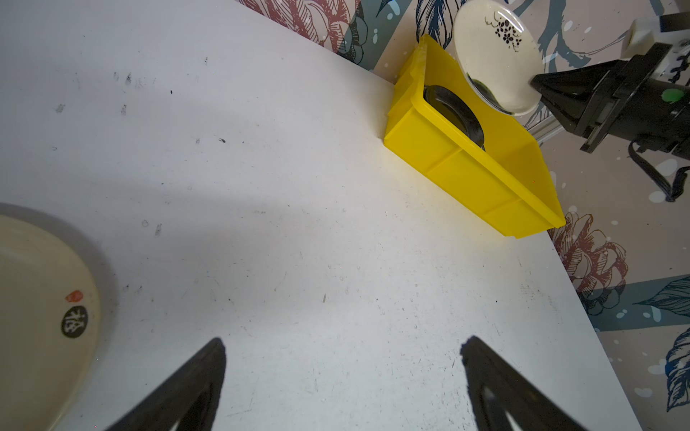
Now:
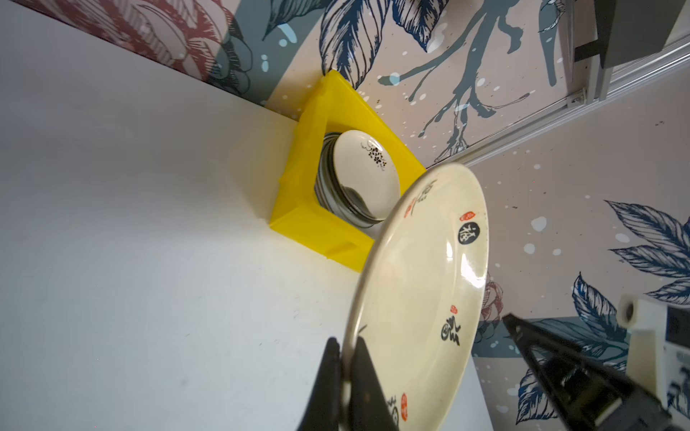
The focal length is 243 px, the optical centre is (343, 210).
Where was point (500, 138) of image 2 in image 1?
hidden
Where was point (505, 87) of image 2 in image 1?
[598, 26]
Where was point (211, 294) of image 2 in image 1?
[353, 170]
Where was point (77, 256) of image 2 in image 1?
[289, 127]
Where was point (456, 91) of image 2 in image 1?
[541, 40]
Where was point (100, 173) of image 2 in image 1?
[293, 91]
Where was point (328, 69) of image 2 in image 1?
[421, 34]
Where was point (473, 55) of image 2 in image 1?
[556, 0]
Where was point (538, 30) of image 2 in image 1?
out of view
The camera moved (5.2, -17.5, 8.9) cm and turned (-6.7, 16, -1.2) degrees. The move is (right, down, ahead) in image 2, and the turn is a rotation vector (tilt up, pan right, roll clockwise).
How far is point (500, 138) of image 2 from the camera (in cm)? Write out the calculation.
In image 1: hidden, so can't triangulate
Estimated depth ≈ 65.3 cm
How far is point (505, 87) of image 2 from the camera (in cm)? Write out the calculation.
In image 1: (598, 26)
Lens distortion: small, but non-square pixels can throw off triangulation
Estimated depth ≈ 49.7 cm
